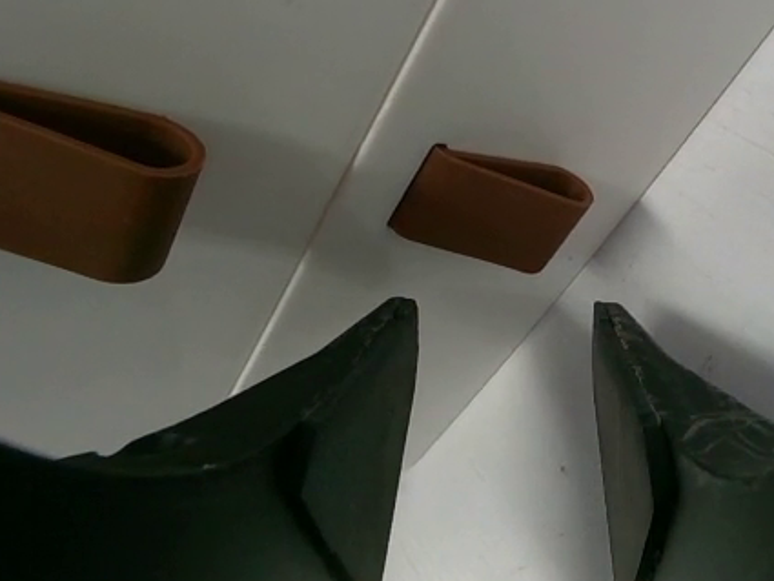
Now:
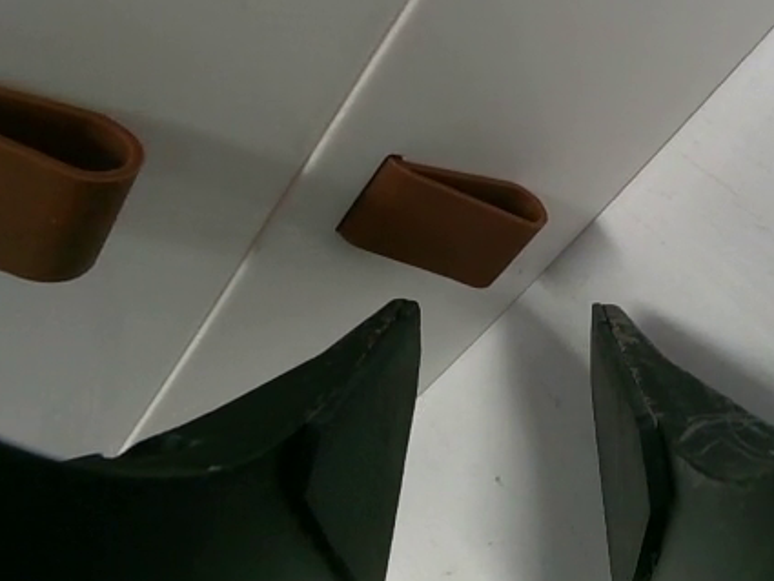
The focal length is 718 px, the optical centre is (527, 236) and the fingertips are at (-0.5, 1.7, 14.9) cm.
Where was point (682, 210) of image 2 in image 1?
[726, 181]
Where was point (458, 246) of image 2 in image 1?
[506, 233]
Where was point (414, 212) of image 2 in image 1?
[461, 200]
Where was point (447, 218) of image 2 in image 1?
[496, 203]
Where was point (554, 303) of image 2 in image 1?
[604, 287]
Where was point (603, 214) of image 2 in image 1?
[648, 191]
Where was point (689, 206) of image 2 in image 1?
[733, 176]
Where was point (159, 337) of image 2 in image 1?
[224, 339]
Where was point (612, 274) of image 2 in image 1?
[660, 252]
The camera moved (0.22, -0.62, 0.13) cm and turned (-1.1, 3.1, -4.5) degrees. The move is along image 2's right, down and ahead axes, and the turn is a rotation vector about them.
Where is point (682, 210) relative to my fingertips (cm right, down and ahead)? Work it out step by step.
Same point in image 1: (726, 181)
Lens distortion: small
Corrected for the turn = (726, 181) rotated by (1.1, -3.1, 4.5) degrees = (689, 182)
Shift in y = 182 - 210 = -28 px
Pixels from centre = 182 - 236 = -54 px
Depth = (focal length * move down - pixels from centre * move ahead) / shift = (718 * (-0.62) - (-54) * 0.13) / (-28) = (-445.16 - (-7.02)) / (-28) = -438.14 / (-28) = 15.6 cm
Right of the camera = (x - centre x) * depth / focal length = (682 - 527) * 15.6 / 718 = 3.4 cm
Down from the camera = (y - centre y) * depth / focal length = (210 - 236) * 15.6 / 718 = -0.6 cm
Offset = (right, down, depth) - fingertips = (3.4, -0.6, 15.6) - (-0.5, 1.7, 14.9) = (3.9, -2.3, 0.7) cm
If I closed now, would that point be between the fingertips? no
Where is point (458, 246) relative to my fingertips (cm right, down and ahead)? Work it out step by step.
Same point in image 1: (506, 233)
Lens distortion: small
Corrected for the turn = (506, 233) rotated by (1.1, -3.1, 4.5) degrees = (468, 216)
Shift in y = 216 - 246 = -30 px
Pixels from centre = 216 - 236 = -20 px
Depth = (focal length * move down - pixels from centre * move ahead) / shift = (718 * (-0.62) - (-20) * 0.13) / (-30) = (-445.16 - (-2.6)) / (-30) = -442.56 / (-30) = 14.8 cm
Right of the camera = (x - centre x) * depth / focal length = (458 - 527) * 14.8 / 718 = -1.4 cm
Down from the camera = (y - centre y) * depth / focal length = (246 - 236) * 14.8 / 718 = 0.2 cm
Offset = (right, down, depth) - fingertips = (-1.4, 0.2, 14.8) - (-0.5, 1.7, 14.9) = (-0.9, -1.5, -0.1) cm
If I closed now, would that point be between the fingertips? maybe
